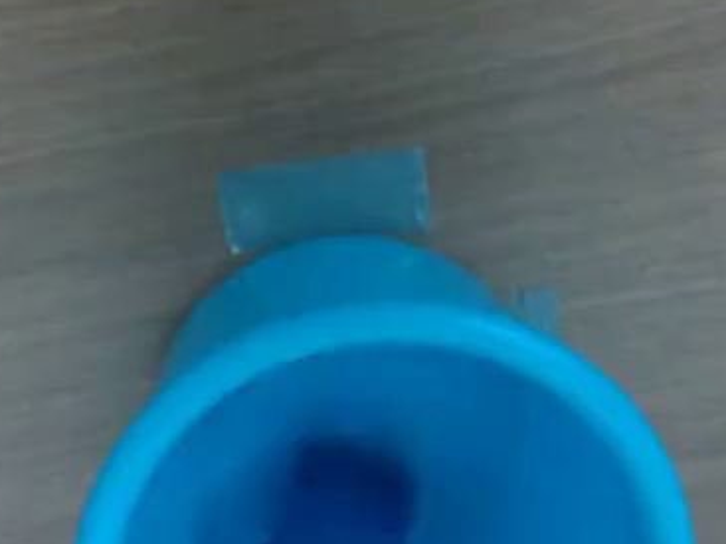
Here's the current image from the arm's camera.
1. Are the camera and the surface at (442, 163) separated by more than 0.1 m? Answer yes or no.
Yes.
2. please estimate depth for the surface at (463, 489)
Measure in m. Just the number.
0.271
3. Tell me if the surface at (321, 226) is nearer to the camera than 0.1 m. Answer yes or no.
No.
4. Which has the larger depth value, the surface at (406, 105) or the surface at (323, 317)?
surface at (406, 105)
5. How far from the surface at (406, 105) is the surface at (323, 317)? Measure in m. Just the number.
0.077
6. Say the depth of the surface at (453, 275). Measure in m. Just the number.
0.240
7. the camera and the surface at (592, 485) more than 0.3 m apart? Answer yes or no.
No.
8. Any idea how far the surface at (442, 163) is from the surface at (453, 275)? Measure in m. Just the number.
0.028
